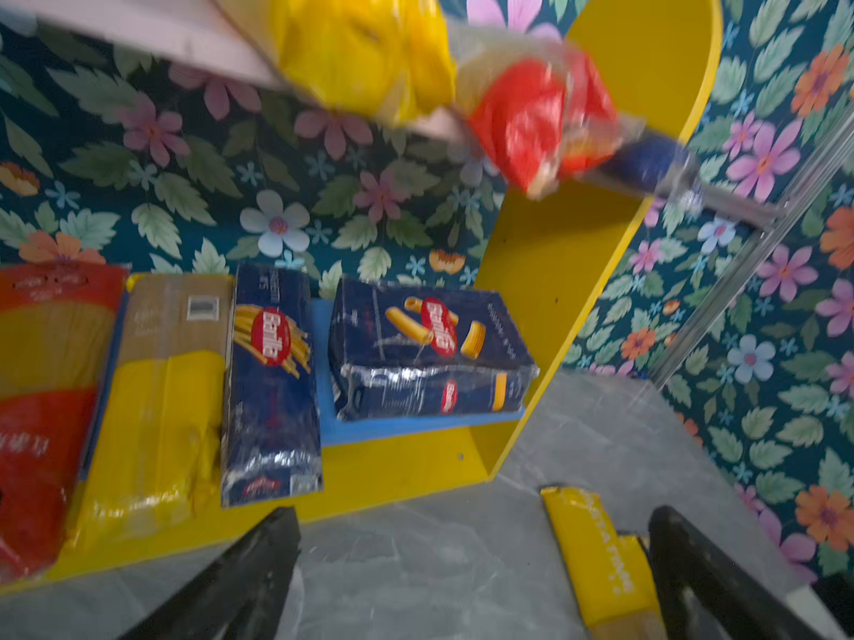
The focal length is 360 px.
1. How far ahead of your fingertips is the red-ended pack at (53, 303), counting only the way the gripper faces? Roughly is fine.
Something like 21 centimeters.
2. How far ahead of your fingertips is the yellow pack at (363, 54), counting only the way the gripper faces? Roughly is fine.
Something like 10 centimeters.
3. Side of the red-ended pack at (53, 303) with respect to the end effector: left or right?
Going by the photo, left.
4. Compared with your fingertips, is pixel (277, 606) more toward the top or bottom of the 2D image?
Pixel (277, 606) is nearer the bottom of the 2D image than the fingertips.
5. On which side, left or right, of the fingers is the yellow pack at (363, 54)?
Left, judging by the image.
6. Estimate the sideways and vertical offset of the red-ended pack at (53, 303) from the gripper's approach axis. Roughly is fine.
Move the gripper 35 centimeters to the left and 3 centimeters down.
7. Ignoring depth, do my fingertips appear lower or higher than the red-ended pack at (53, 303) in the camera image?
In the camera image, the fingertips appear lower than the red-ended pack at (53, 303).
